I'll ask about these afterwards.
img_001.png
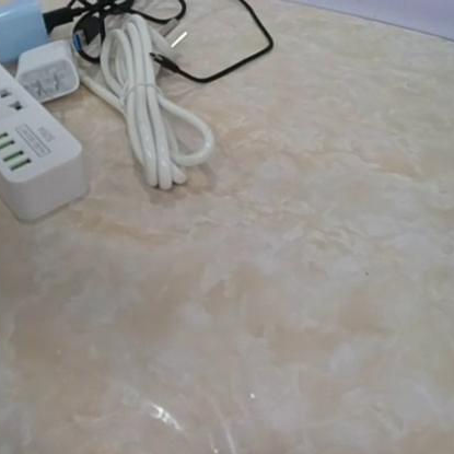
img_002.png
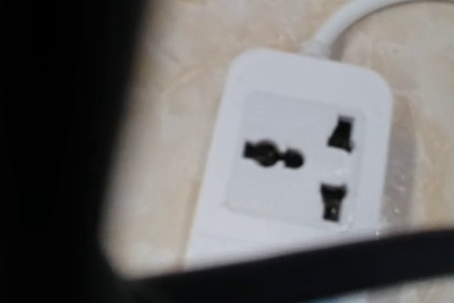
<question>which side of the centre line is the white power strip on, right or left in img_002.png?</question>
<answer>right</answer>
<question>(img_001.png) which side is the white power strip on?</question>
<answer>left</answer>
